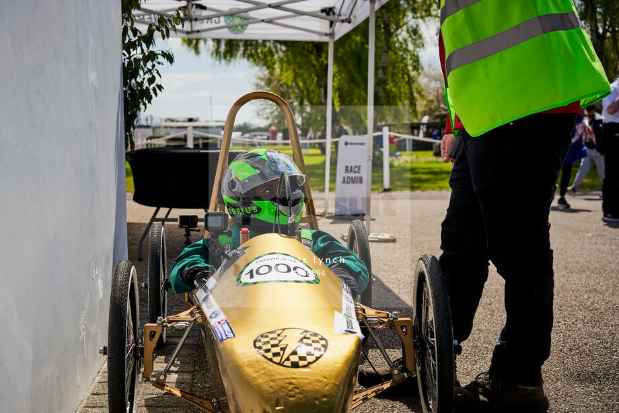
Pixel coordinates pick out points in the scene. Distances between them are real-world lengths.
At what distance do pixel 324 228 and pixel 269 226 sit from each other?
205 inches

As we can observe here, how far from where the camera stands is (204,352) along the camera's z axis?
333cm

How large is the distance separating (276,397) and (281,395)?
2 cm

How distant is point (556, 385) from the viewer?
2.94 metres

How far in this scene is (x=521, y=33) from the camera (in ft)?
6.88

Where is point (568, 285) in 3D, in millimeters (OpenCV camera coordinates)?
(2455, 748, 5039)

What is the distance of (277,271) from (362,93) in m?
16.5

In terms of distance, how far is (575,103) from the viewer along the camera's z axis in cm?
224

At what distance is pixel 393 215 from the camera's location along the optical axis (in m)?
9.93

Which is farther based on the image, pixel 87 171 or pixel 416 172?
pixel 416 172

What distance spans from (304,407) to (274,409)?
86mm

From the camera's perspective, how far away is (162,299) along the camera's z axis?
355cm

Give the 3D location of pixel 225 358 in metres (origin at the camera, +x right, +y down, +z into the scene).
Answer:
(-0.27, 0.49, 1.72)

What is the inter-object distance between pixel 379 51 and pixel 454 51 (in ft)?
53.5

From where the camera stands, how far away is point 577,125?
10.2m

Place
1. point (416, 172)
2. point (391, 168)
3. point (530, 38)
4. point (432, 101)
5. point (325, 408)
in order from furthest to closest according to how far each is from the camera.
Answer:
point (432, 101) → point (416, 172) → point (391, 168) → point (530, 38) → point (325, 408)

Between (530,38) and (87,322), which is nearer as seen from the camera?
(530,38)

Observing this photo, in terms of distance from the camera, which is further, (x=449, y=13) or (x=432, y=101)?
(x=432, y=101)

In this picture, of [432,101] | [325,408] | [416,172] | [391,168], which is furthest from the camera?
[432,101]

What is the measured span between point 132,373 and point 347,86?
16.5 m

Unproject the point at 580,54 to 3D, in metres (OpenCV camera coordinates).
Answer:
(1.04, -0.58, 2.04)

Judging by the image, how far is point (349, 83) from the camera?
1786cm

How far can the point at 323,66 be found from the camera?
1817cm
